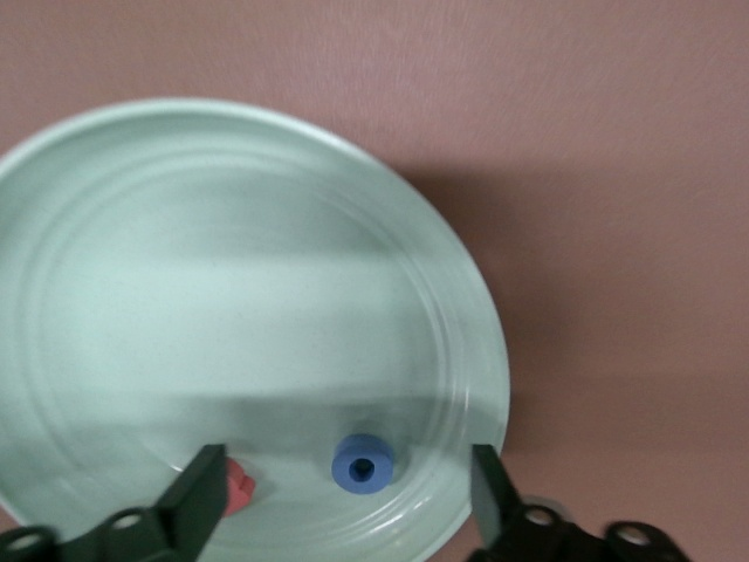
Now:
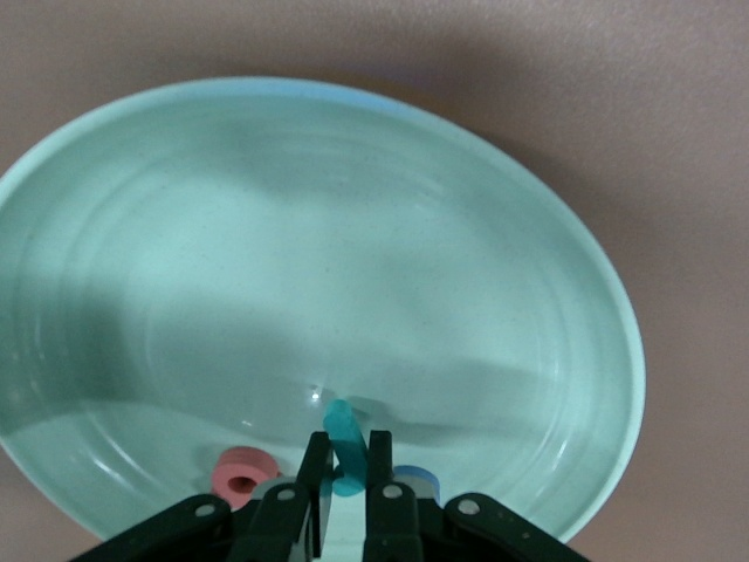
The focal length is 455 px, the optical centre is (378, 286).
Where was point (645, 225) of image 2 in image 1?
[445, 147]
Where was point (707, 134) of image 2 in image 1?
[452, 61]
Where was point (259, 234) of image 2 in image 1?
[153, 250]
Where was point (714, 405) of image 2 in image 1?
[597, 290]
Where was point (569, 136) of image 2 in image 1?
[350, 98]
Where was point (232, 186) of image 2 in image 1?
[119, 217]
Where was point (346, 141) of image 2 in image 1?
[179, 150]
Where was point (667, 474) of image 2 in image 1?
[598, 376]
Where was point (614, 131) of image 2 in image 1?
[382, 83]
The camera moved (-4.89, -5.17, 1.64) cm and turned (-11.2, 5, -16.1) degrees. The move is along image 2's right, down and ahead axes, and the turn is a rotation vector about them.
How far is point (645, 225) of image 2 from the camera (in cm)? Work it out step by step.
Same point in image 1: (445, 147)
Lens distortion: small
With the camera's turn undone = (445, 147) rotated by (11.2, -5, 16.1) degrees = (460, 67)
Shift in x = 460 − 645 = -185 px
Pixels from centre = 460 − 378 = 82 px
Depth = (focal length × move right − pixels from centre × move ahead) ÷ shift = (455 × (-4.89) − 82 × 1.64) ÷ (-185) = (-2224.95 − 134.48) ÷ (-185) = -2359.43 ÷ (-185) = 12.8 cm
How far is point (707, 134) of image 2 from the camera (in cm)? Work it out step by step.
Same point in image 1: (452, 61)
Lens distortion: small
With the camera's turn undone = (452, 61) rotated by (11.2, -5, 16.1) degrees = (497, -28)
Shift in x = 497 − 707 = -210 px
Pixels from centre = 497 − 378 = 119 px
Depth = (focal length × move right − pixels from centre × move ahead) ÷ shift = (455 × (-4.89) − 119 × 1.64) ÷ (-210) = (-2224.95 − 195.16) ÷ (-210) = -2420.11 ÷ (-210) = 11.5 cm
